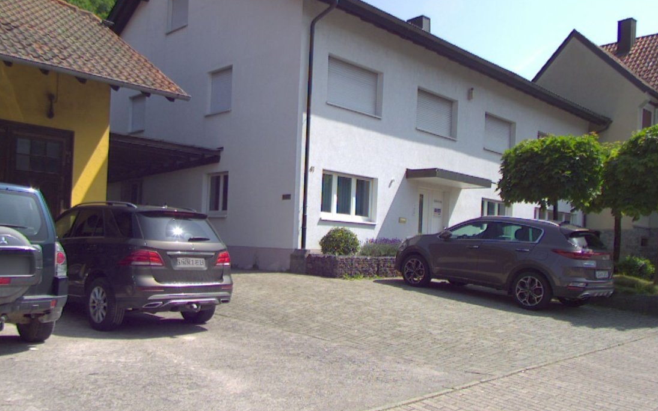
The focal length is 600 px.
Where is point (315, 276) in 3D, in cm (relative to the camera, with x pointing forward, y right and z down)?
(1319, -31, 151)

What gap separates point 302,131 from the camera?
48.5 feet

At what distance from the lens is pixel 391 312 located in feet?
32.3

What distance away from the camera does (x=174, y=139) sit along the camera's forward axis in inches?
724

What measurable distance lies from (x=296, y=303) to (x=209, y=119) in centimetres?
840

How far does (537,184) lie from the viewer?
14007 mm

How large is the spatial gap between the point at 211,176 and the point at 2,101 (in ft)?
22.0

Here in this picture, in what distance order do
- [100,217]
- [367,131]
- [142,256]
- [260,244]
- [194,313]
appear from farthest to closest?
[367,131] → [260,244] → [194,313] → [100,217] → [142,256]

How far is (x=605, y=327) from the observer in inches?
400

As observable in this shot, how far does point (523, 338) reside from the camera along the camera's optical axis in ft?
28.6

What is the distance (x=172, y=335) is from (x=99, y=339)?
1.02 m

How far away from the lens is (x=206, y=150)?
53.4 feet

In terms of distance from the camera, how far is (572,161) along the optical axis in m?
13.6

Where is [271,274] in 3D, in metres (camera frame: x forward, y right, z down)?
(13.65, -1.33, 1.53)

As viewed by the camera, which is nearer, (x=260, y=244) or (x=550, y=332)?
(x=550, y=332)

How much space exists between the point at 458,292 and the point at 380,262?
8.03ft

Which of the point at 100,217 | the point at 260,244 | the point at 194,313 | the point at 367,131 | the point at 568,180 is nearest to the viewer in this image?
the point at 100,217

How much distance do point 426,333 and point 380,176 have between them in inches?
350

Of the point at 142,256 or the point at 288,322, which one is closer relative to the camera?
the point at 142,256

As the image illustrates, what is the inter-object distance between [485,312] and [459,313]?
1.92 feet

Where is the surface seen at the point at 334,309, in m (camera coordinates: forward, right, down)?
(9.98, 0.08, 1.68)

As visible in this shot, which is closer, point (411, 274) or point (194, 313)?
point (194, 313)

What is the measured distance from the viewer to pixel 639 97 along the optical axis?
2700 centimetres
